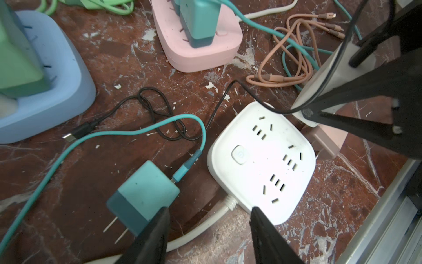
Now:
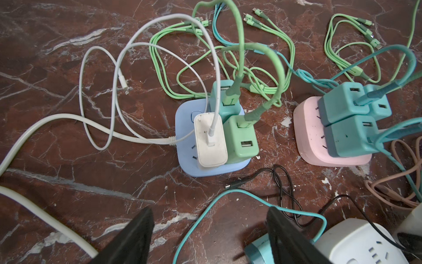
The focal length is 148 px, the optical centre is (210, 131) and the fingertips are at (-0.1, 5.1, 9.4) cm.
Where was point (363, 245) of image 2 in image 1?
[247, 127]
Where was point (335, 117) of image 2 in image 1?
out of view
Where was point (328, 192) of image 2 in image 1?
[215, 96]
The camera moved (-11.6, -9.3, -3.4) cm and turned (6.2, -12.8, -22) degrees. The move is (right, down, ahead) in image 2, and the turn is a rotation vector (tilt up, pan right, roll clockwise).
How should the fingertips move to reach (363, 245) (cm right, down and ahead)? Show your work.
Match in image 1: (247, 127)
Lens distortion: small
Without the rotation = (247, 127) rotated by (-6.2, 12.8, 22) degrees = (280, 165)
Shift in x = 280 - 363 = -83 px
Pixels from centre = 280 - 210 = 70 px
Depth = (focal length * move right - pixels from centre * move ahead) / shift = (148 * (-11.6) - 70 * (-3.4)) / (-83) = (-1716.8 - (-238)) / (-83) = -1478.8 / (-83) = 17.8 cm
Right of the camera ≈ 18.5 cm
Down from the camera ≈ 12.9 cm
From the fingertips = (right, down, depth) - fingertips = (18.5, 12.9, 17.8) - (-0.1, 5.1, 9.4) = (18.6, 7.8, 8.4) cm
Between the fingers? no
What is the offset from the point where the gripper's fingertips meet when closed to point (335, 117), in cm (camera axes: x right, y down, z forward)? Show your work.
Match in image 1: out of view, so can't triangulate
Depth by eye ≈ 19.2 cm
Right of the camera = (x - centre x) * depth / focal length = (335 - 210) * 19.2 / 148 = 16.2 cm
Down from the camera = (y - centre y) * depth / focal length = (117 - 131) * 19.2 / 148 = -1.8 cm
From the fingertips = (right, down, depth) - fingertips = (16.2, -1.8, 19.2) - (-0.1, 5.1, 9.4) = (16.3, -6.9, 9.8) cm
Between the fingers? no
